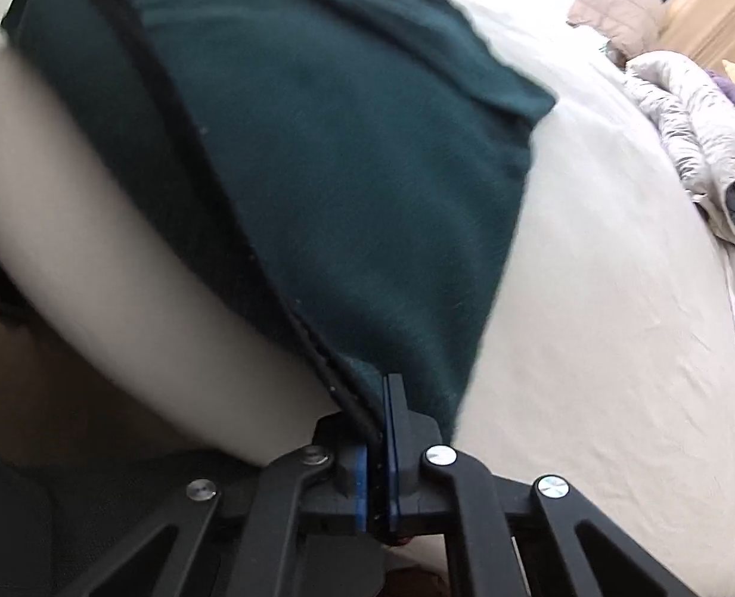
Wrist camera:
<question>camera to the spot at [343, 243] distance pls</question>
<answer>around 170 mm</answer>
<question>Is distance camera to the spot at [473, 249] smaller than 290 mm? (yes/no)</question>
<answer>yes</answer>
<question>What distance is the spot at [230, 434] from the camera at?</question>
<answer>around 125 mm</answer>
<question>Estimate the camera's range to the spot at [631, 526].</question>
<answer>around 179 mm</answer>
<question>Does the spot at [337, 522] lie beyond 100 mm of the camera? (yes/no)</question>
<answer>no</answer>
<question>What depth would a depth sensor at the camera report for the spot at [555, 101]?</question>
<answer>around 396 mm</answer>
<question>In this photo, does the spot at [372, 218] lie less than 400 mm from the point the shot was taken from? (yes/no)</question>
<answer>yes</answer>
